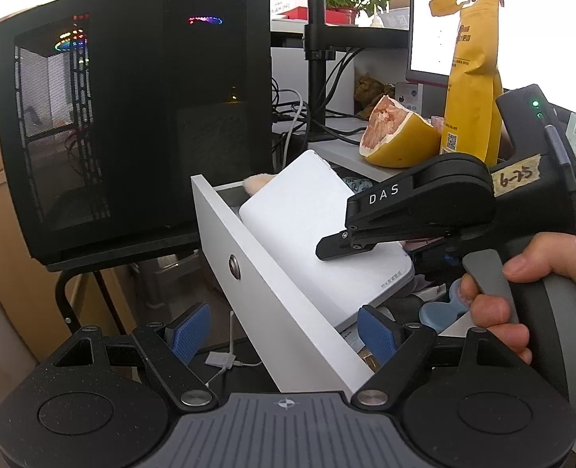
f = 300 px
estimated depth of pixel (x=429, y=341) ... 8.5 centimeters
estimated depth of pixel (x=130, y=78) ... 31.3 centimeters
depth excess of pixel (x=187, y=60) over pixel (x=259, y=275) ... 13.1 centimeters
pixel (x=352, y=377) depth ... 12.5 centimeters
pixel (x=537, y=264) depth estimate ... 10.0 centimeters
